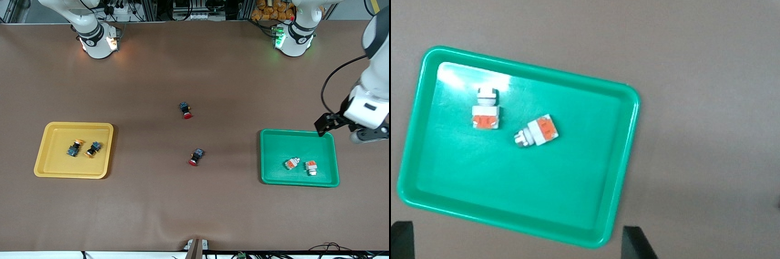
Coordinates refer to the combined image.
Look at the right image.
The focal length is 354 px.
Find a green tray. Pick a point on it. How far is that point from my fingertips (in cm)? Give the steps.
Where the fingertips would meet: at (518, 246), depth ≈ 16.4 cm
Green tray: at (420, 162), depth ≈ 56.6 cm
Ahead = object depth - fingertip depth = 56.6 - 16.4 = 40.2 cm
Right of the fingertips ≈ -18.2 cm
Down from the fingertips ≈ 1.8 cm
Distance = sqrt(ahead^2 + right^2 + down^2) = sqrt(40.2^2 + (-18.2)^2 + 1.8^2) = 44.2 cm
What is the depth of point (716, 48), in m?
0.540
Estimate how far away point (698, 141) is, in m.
0.546
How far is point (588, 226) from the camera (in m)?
0.556
